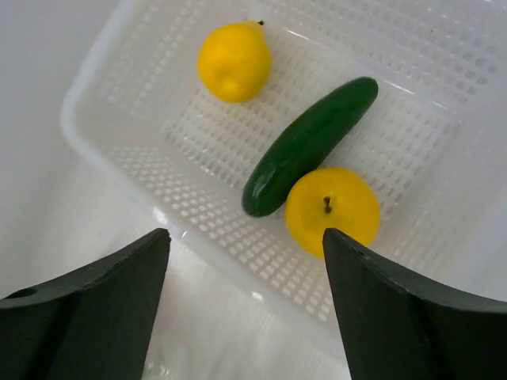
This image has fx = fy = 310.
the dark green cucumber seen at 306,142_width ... 1.7 inches
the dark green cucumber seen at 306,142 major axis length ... 6.5 inches
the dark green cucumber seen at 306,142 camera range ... 10.7 inches
